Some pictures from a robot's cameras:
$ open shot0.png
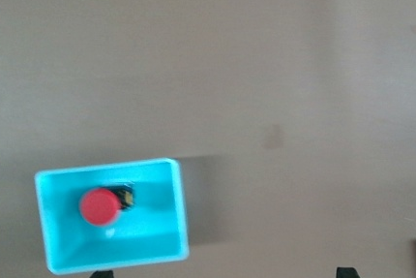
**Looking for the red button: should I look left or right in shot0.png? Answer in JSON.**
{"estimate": "left"}

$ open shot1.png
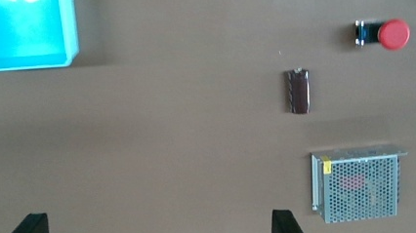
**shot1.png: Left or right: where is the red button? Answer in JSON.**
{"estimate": "right"}

